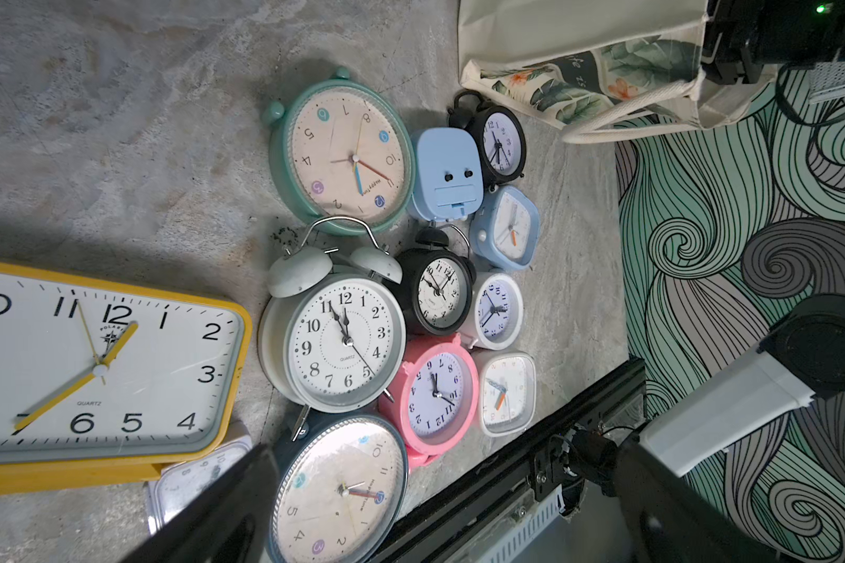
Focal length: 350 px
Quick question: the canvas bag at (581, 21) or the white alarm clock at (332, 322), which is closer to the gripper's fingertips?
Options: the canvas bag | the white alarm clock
the white alarm clock
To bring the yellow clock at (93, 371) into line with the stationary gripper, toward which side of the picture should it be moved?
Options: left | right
right
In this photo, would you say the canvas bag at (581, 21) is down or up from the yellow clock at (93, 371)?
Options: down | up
up
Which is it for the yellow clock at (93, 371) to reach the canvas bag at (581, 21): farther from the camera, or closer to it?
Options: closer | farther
farther
